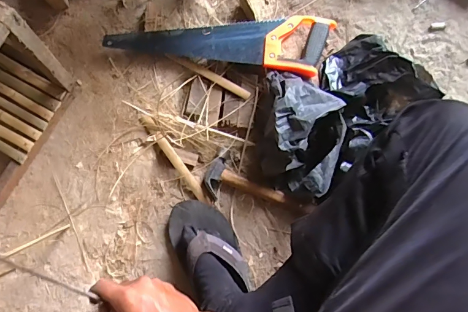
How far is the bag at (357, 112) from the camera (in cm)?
66.8
